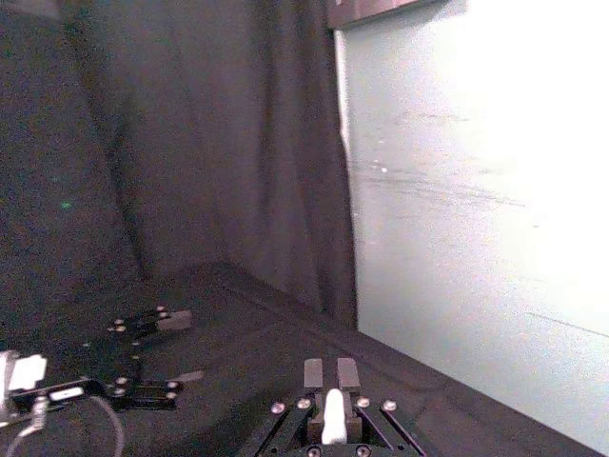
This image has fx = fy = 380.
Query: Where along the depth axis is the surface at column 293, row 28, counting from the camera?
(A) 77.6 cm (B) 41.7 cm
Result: A
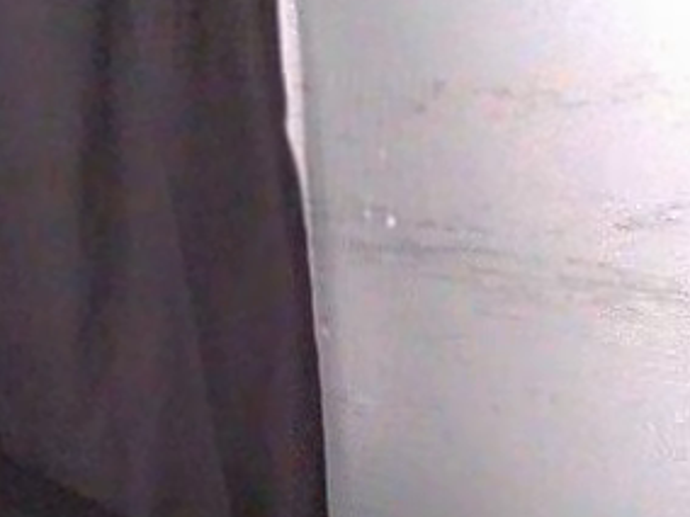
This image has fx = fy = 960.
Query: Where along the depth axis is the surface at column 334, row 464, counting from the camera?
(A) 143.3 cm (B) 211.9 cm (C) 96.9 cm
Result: C
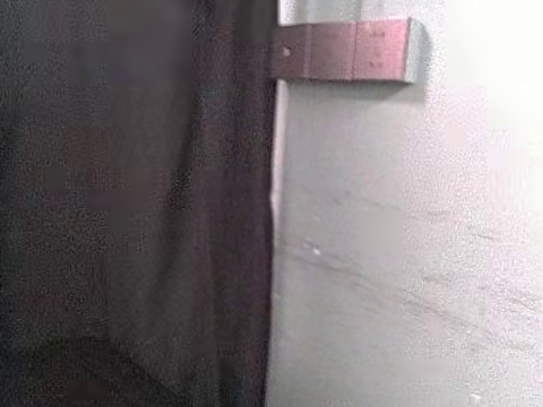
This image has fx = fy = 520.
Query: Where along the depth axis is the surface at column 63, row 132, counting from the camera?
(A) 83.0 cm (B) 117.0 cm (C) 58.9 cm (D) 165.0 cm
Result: A
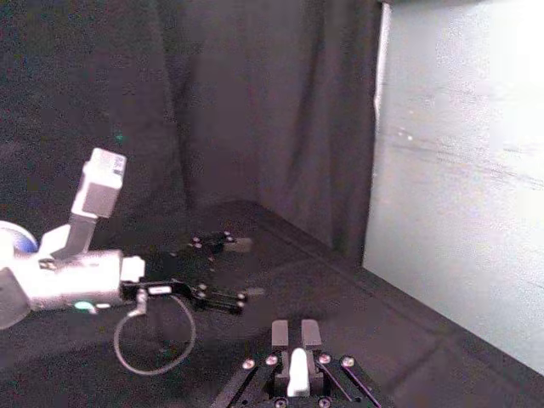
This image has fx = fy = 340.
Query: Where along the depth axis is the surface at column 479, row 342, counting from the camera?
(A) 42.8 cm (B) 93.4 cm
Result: A
